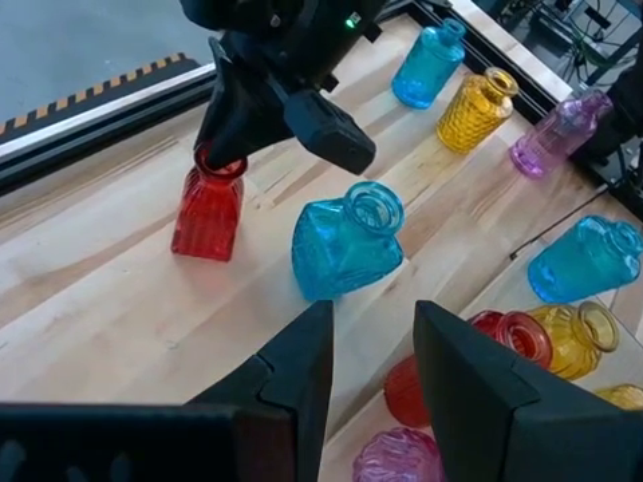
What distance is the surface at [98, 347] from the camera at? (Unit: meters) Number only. 0.325
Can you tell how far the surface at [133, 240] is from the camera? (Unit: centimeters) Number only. 37.3
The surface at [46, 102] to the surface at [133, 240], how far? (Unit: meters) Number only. 1.310
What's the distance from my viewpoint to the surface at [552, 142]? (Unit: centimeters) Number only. 55.7
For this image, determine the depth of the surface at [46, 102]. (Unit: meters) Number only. 1.390
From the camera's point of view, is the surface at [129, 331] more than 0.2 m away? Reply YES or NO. YES
